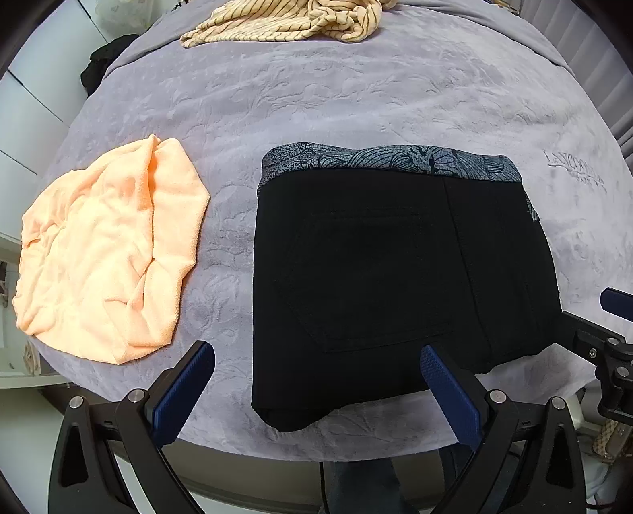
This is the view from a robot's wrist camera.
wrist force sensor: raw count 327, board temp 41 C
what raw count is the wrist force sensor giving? The wrist force sensor's raw count is 327.
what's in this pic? Two robot grippers are reaching over a pale grey-lilac cloth surface holding a peach cloth, a folded black garment and a yellowish striped fabric.
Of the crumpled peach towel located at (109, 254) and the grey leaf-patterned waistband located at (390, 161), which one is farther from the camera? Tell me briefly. Probably the crumpled peach towel.
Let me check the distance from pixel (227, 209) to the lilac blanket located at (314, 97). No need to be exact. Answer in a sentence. The distance is about 208 millimetres.
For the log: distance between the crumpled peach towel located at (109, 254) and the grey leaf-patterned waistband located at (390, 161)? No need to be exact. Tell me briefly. approx 342 millimetres
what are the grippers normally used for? They're for grasping and moving objects.
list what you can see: A peach cloth, a folded black garment with a patterned band, a cream-yellow striped fabric, a grey-lilac cover and black gripper arms with blue pads.
